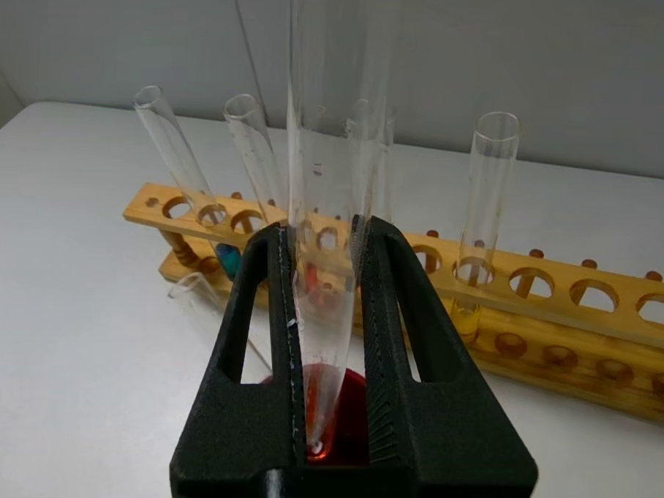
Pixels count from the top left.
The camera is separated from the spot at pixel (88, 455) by 0.310 meters.
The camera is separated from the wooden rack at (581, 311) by 0.253 meters.
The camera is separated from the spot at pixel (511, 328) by 0.328 meters.
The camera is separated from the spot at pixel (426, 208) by 0.427 meters.
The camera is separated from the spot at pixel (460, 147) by 0.470 meters.
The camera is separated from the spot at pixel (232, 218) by 0.321 meters.
